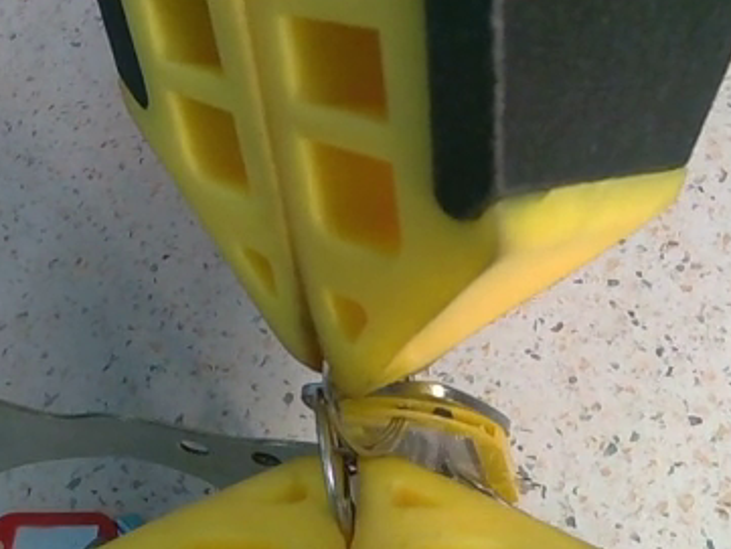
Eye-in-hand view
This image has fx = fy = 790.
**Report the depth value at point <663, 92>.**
Point <663, 92> sits 0.068 metres from the camera.

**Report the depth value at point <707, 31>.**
Point <707, 31> sits 0.070 metres from the camera.

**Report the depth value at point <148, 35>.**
Point <148, 35> sits 0.075 metres from the camera.

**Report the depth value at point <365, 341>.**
Point <365, 341> sits 0.077 metres from the camera.

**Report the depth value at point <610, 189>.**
Point <610, 189> sits 0.068 metres from the camera.

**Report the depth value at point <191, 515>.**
Point <191, 515> sits 0.078 metres from the camera.

